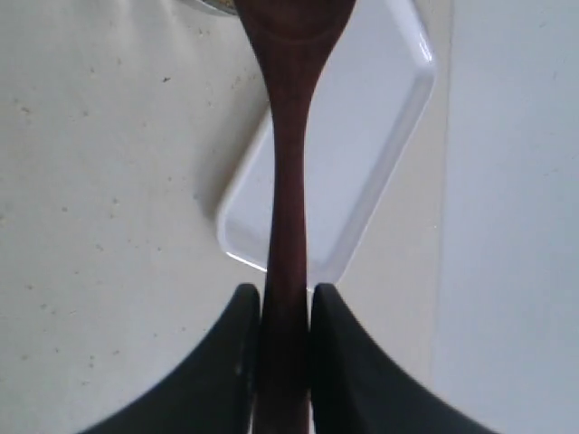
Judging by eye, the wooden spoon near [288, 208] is 10.9 centimetres from the camera.
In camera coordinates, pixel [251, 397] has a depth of 8.9 centimetres.
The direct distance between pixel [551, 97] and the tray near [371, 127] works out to 18.9 centimetres.
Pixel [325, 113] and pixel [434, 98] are 19.4 centimetres apart.
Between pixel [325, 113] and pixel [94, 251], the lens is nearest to pixel [94, 251].
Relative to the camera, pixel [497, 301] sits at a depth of 62.2 centimetres.
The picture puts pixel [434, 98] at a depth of 49.3 centimetres.
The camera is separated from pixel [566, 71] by 42.5 centimetres.
